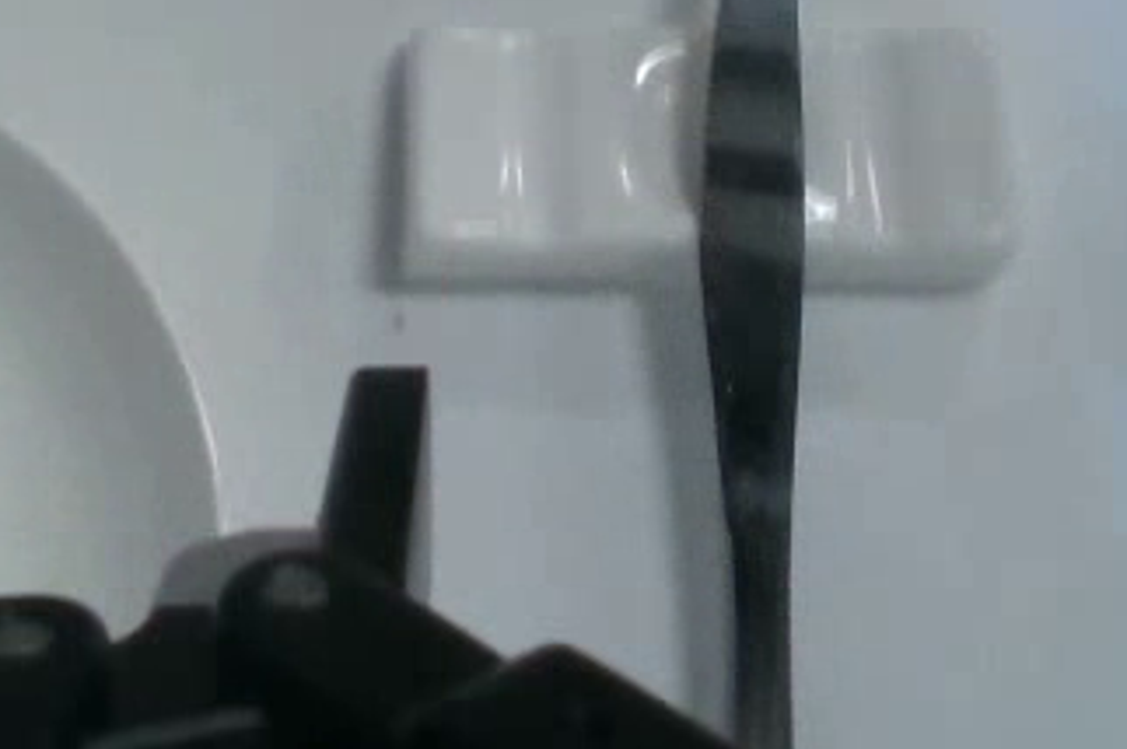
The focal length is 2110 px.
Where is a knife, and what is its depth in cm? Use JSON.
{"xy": [750, 152], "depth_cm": 34.8}
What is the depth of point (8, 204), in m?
0.340
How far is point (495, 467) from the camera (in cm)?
35.5
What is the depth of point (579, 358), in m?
0.361
